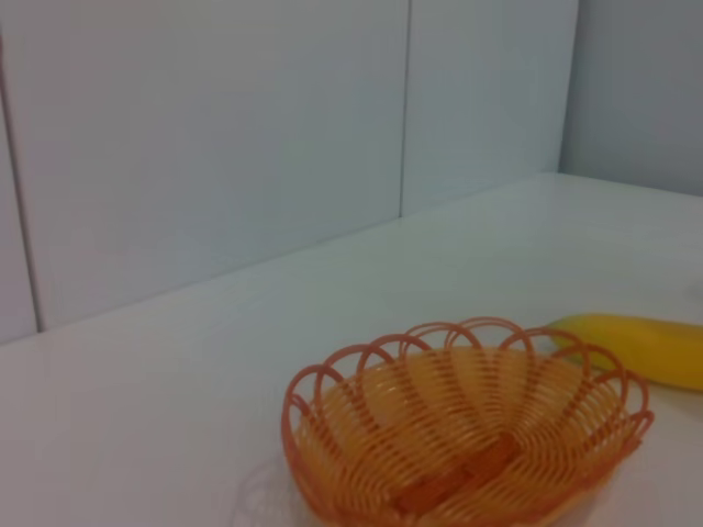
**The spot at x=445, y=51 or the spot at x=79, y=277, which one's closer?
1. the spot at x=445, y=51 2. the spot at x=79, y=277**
2

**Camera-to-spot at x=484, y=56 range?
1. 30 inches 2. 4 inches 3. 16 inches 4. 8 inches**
1

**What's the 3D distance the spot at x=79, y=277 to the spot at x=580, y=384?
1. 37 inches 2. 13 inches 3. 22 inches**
2

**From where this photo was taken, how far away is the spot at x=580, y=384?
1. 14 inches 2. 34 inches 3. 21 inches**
1

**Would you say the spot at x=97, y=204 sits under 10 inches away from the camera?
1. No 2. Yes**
1

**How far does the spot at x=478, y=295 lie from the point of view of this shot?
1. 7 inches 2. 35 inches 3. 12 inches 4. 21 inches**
4

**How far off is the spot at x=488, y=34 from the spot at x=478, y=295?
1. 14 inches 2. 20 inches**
1

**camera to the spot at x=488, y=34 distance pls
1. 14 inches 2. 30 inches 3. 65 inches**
2

